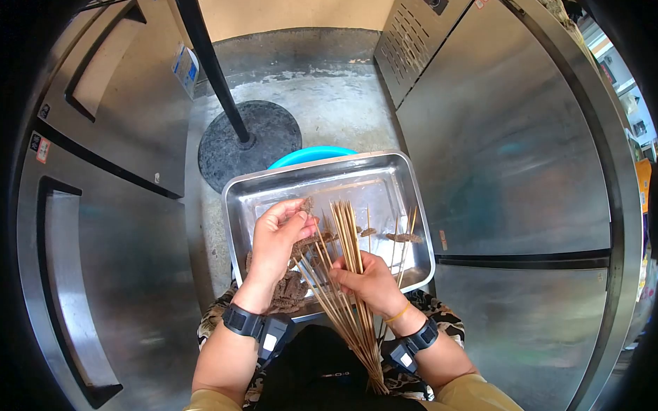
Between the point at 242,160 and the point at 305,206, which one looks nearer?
the point at 305,206

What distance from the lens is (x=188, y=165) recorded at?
0.73 metres

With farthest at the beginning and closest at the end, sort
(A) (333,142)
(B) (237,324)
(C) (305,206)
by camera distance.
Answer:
(A) (333,142) > (C) (305,206) > (B) (237,324)

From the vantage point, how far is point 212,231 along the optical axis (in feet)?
2.38

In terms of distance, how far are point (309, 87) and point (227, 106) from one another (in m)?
0.50

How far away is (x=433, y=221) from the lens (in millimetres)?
656

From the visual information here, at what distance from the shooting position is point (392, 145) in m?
0.87

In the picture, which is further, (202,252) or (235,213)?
(202,252)

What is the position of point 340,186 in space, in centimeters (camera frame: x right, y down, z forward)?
(2.4, -3.9, 45.4)

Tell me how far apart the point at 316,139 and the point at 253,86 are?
16.32 inches

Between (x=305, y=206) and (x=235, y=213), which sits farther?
(x=235, y=213)

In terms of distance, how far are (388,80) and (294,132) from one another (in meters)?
0.46

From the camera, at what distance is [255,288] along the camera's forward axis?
247 mm

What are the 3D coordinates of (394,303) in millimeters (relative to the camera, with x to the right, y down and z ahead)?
(87, 132, 261)

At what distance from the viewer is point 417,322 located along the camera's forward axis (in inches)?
9.89

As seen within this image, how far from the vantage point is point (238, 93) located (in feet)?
2.67

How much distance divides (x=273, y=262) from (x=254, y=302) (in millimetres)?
58

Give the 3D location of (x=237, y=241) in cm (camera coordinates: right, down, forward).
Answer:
(-17.3, 6.6, 37.8)

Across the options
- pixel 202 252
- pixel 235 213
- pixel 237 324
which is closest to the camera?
pixel 237 324

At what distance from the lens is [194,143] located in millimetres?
754

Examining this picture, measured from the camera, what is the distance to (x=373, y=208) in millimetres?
456

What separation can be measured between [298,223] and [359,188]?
0.665 feet

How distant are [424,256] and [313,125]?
67.1 centimetres
